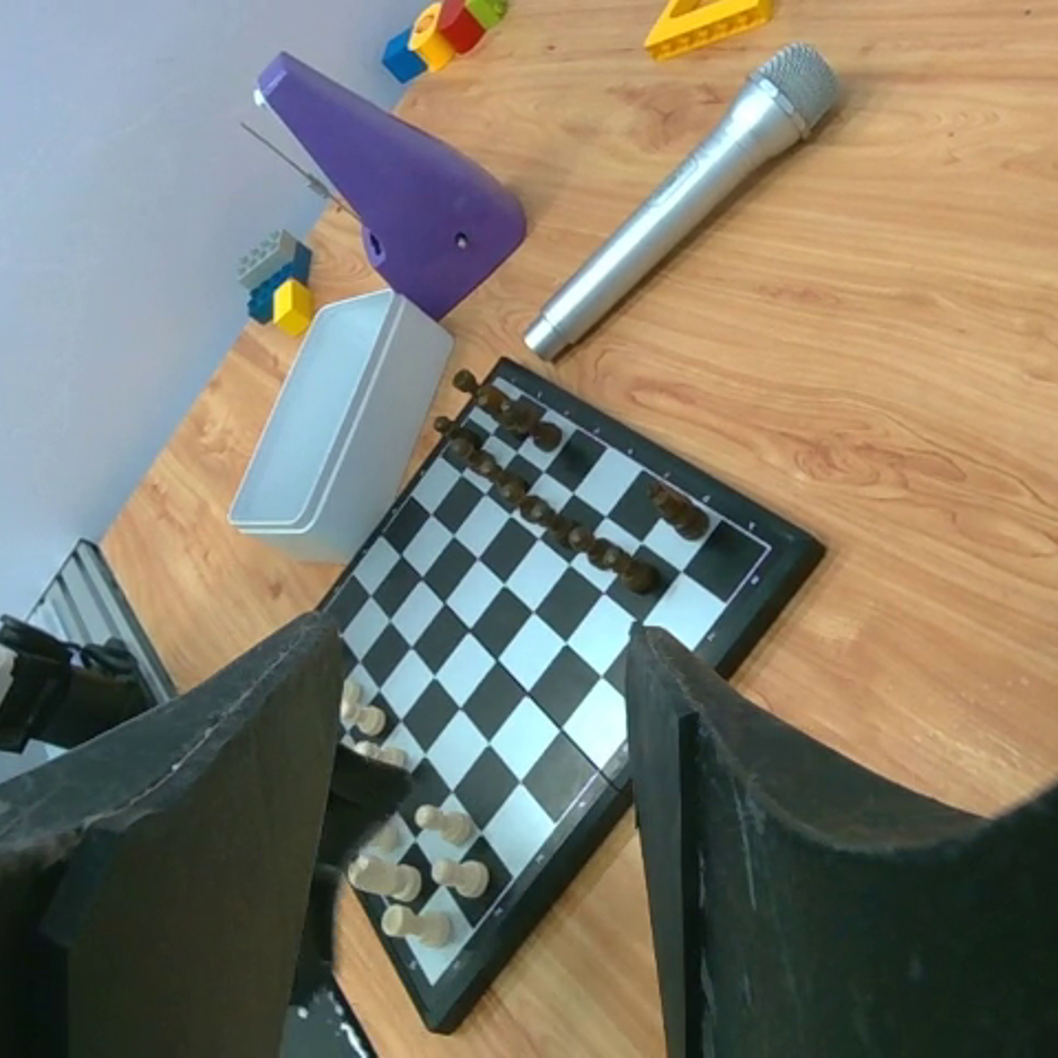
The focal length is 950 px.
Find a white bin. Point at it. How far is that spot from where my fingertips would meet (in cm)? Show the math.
Where the fingertips would meet: pixel (479, 638), depth ≈ 14.9 cm
White bin: pixel (322, 483), depth ≈ 61.9 cm
Forward = object depth - fingertip depth = 61.9 - 14.9 = 47.0 cm
Right of the fingertips ≈ -12.1 cm
Down from the fingertips ≈ -4.4 cm
Straight-line distance = sqrt(forward^2 + right^2 + down^2) = sqrt(47.0^2 + (-12.1)^2 + (-4.4)^2) = 48.7 cm
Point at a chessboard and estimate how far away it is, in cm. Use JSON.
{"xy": [483, 618], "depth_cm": 52.5}
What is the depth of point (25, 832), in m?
0.065
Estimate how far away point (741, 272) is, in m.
0.542
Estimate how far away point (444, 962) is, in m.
0.439
